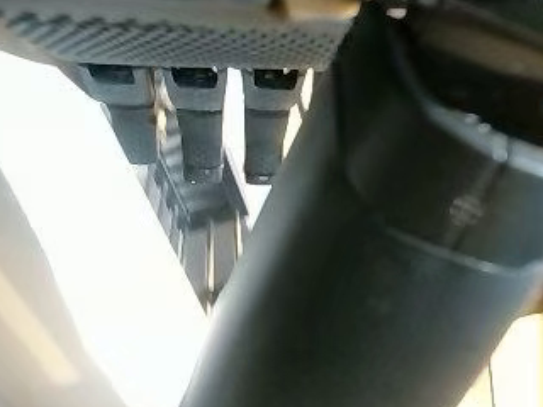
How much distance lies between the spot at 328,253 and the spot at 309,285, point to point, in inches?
0.2 inches
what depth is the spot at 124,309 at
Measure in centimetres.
15.2 centimetres
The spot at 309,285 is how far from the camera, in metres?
0.067 metres
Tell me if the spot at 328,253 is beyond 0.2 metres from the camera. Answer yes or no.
No
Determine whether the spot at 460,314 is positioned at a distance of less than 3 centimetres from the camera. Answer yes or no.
No
